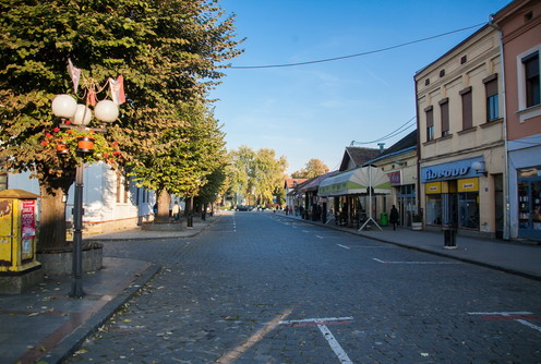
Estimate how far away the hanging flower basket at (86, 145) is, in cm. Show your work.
Opposite edges: (77, 144), (94, 144)
Physical span: about 27.5 cm
Span in the image = 94 - 77 = 17 px
Focal length: about 410 px
Distance from the camera = focal length * physical span / span in the image = 410 * 27.5 / 17 = 663.2 cm
